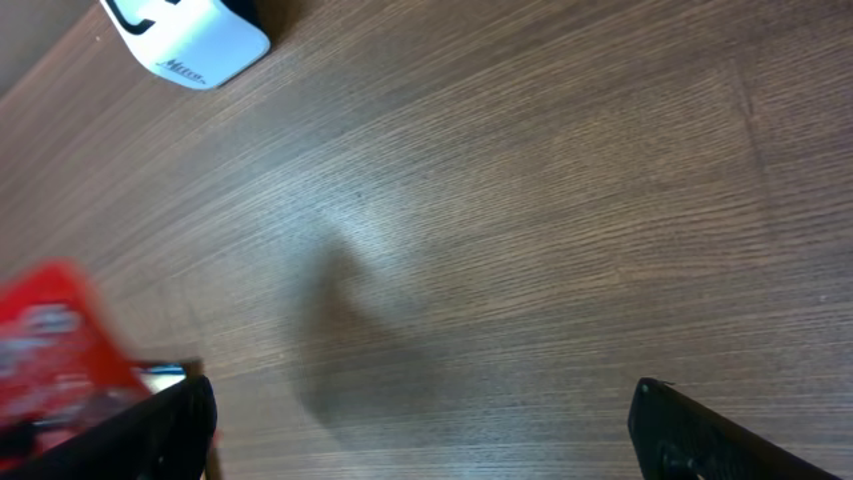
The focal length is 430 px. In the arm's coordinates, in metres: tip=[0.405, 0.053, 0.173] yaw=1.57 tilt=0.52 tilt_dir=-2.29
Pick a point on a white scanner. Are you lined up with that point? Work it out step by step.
White scanner: at (193, 39)
Going straight down, the gripper lands at: (544, 271)
Offset right in the picture ≈ -0.232 m
Offset up in the picture ≈ 0.153 m
Picture right, in the arm's axes = (cos(yaw), sin(yaw)) = (cos(1.57), sin(1.57)) = (0.001, 1.000)
Picture up, in the arm's axes = (-sin(yaw), cos(yaw)) = (-1.000, 0.001)
Move = offset right × picture right + offset up × picture up = -0.232 × (0.001, 1.000) + 0.153 × (-1.000, 0.001) = (-0.153, -0.232) m
Target = tip + move = (0.405, 0.053) + (-0.153, -0.232) = (0.252, -0.179) m
Length of the move = √((-0.153)² + (-0.232)²) = 0.278 m
Lined up (within 0.02 m)? 0.278 ≥ 0.02, so no
